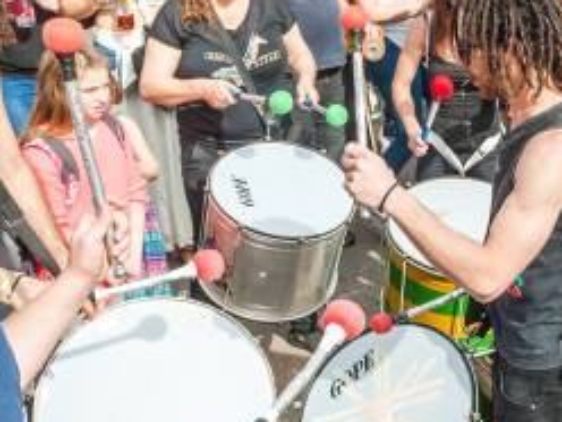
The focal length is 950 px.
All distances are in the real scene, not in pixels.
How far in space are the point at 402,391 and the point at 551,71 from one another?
971 mm

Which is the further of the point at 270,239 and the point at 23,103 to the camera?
the point at 23,103

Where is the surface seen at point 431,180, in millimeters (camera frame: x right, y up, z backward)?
(581, 117, -3622)

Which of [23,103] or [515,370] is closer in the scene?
[515,370]

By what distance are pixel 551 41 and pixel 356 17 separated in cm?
87

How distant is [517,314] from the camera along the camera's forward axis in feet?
7.77

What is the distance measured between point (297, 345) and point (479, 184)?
1244mm

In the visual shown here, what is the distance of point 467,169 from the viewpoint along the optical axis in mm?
3820

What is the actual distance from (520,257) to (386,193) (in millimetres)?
352

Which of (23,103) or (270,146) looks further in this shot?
(23,103)

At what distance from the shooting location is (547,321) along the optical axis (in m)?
2.34

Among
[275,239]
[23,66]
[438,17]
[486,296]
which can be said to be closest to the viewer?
[486,296]

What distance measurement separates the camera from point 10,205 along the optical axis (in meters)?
3.06

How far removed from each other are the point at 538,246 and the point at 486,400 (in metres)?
0.64

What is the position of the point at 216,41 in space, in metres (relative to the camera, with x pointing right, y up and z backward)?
(-0.27, 0.71, -4.03)

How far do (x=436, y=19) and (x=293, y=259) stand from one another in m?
1.27

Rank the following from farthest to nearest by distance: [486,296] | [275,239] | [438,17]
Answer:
[438,17] > [275,239] > [486,296]

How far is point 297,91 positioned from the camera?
14.1 ft

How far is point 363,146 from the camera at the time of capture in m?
2.38

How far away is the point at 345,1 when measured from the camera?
5300 mm

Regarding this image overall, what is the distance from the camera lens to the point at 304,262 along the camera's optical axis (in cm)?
343

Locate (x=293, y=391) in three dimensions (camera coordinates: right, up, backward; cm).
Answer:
(3, -33, -180)

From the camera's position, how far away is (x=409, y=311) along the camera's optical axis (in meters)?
3.22
